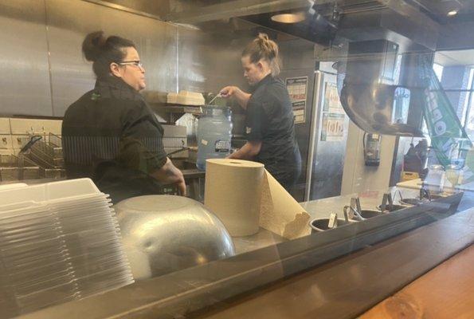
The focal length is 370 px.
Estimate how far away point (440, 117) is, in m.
1.950
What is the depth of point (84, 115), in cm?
170.8
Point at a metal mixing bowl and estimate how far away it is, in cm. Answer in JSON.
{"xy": [170, 234], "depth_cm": 95.8}
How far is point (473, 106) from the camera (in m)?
2.051
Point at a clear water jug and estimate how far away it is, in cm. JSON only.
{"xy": [213, 134], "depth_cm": 231.1}
